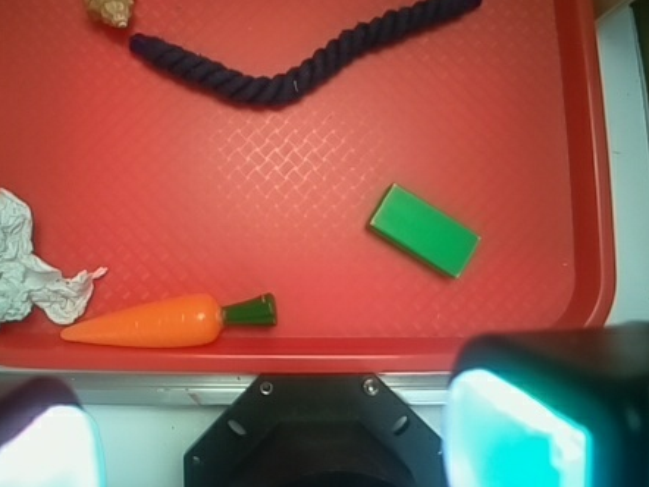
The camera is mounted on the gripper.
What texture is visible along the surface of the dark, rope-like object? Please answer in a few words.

Twisted, spiralling ridges

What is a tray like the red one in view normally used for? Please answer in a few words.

Carrying or holding items

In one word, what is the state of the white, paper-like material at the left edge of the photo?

Crumpled

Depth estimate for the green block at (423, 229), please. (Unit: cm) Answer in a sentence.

The distance between the camera and the green block at (423, 229) comes out to 28.8 cm.

